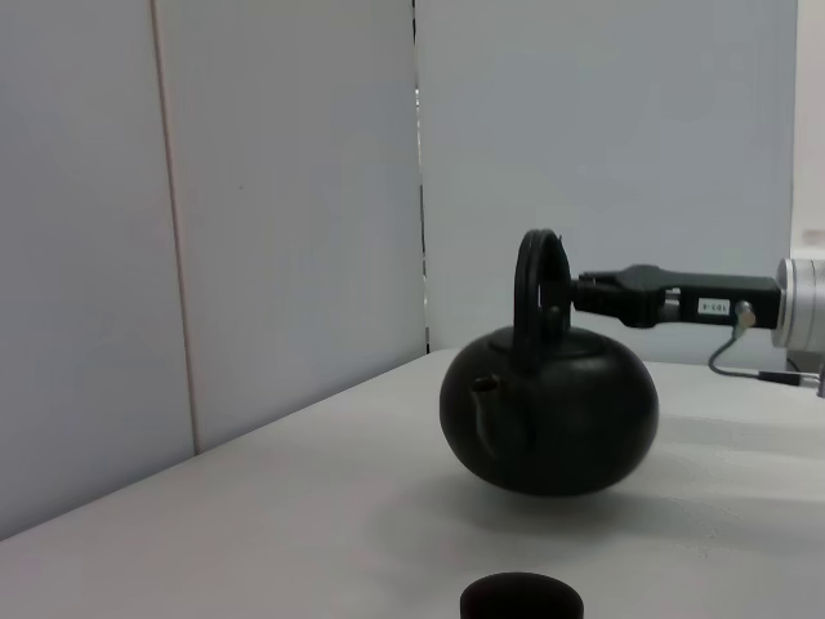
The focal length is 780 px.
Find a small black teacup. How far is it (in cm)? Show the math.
Pixel: (522, 600)
Endpoints: (460, 595), (579, 595)
Size in the image = 579 - 460 = 119 px
Actual size ~ 4.9 cm
Distance = focal length * actual size / size in the image = 780 * 4.9 / 119 = 32.1 cm
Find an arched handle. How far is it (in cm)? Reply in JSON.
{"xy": [542, 274], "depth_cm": 45.4}
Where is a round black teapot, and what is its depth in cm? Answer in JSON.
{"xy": [553, 413], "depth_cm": 41.8}
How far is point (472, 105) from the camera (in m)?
0.899
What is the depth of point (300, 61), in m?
0.732
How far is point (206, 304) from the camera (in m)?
0.634
